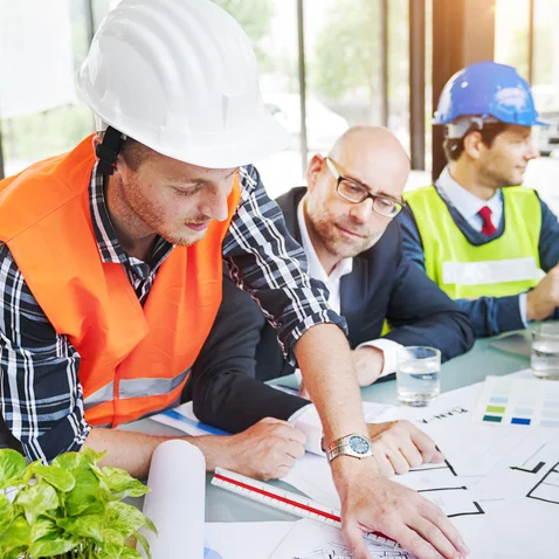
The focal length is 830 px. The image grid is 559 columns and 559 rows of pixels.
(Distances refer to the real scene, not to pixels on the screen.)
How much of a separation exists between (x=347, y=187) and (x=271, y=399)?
0.78 m

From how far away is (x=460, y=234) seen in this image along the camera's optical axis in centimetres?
287

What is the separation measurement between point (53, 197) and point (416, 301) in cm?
121

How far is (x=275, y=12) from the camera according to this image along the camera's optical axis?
1114 cm

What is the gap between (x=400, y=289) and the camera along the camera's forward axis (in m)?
2.37

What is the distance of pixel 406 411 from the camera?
164 centimetres

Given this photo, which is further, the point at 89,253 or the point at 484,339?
the point at 484,339

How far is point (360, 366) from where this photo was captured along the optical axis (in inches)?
71.9

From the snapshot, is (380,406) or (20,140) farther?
(20,140)

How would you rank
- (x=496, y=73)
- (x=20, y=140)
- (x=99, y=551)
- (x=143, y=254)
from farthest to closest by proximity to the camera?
(x=20, y=140) → (x=496, y=73) → (x=143, y=254) → (x=99, y=551)

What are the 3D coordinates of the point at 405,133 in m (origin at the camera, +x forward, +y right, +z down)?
(11.57, 1.75, -2.02)

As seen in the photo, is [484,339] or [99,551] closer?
[99,551]

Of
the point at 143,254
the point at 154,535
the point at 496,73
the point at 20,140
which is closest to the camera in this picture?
the point at 154,535

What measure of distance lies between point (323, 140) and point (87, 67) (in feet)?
35.2

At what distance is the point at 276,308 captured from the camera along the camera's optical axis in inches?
64.3

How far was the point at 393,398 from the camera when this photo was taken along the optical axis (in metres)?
1.74

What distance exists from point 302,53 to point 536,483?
308 inches

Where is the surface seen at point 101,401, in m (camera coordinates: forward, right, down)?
(1.70, -0.37, 0.25)

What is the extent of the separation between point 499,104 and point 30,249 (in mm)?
1997

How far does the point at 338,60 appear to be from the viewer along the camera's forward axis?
13180 mm

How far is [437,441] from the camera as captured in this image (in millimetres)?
1482

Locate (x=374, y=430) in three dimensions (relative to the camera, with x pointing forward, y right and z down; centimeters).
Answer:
(145, 17, 27)

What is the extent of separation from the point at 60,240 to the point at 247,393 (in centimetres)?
47
